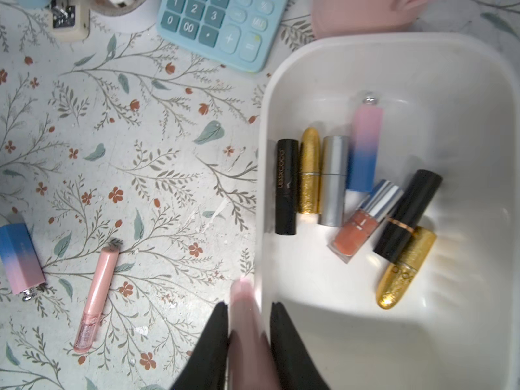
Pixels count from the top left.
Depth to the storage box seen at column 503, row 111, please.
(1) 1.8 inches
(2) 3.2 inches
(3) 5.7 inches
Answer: (3) 5.7 inches
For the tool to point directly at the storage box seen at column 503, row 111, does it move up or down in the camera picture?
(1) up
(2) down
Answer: (1) up
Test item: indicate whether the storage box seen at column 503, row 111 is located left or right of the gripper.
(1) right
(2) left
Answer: (1) right
